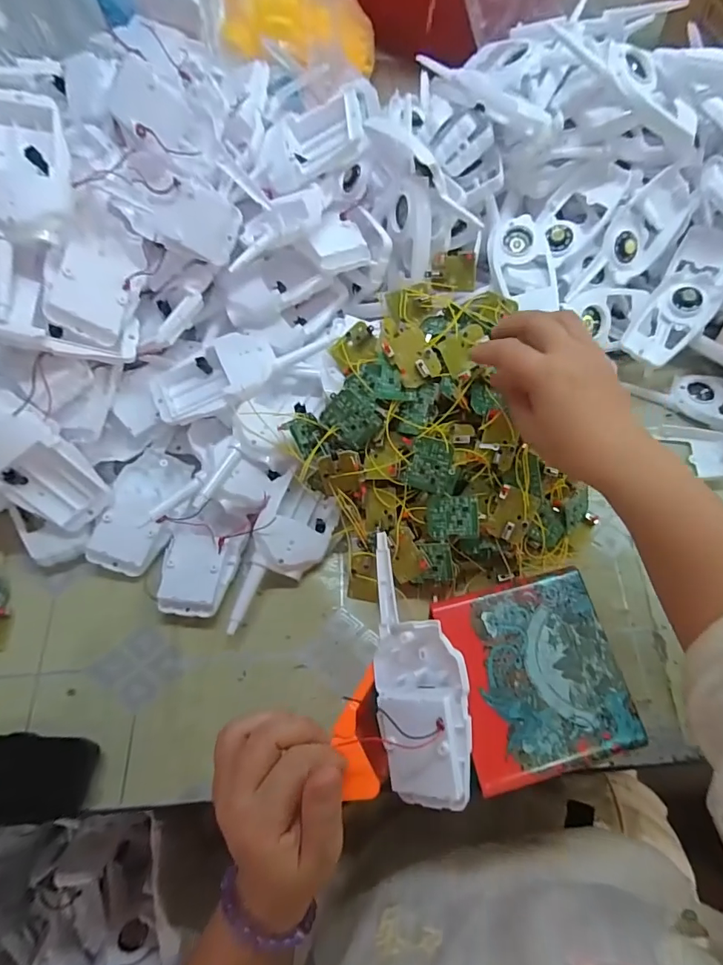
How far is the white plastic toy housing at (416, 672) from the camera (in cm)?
29.1
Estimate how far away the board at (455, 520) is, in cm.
36.8
